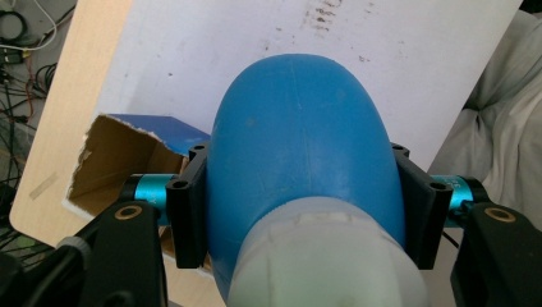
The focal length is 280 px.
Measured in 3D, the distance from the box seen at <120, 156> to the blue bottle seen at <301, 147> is 32.7 centimetres.
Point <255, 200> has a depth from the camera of 7.6 centimetres.
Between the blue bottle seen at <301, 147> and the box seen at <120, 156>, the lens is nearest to the blue bottle.
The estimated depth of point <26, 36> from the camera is 111.0 centimetres.
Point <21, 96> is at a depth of 114.4 centimetres.
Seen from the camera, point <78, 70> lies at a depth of 44.3 centimetres.
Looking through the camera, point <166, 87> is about 41.9 centimetres away.
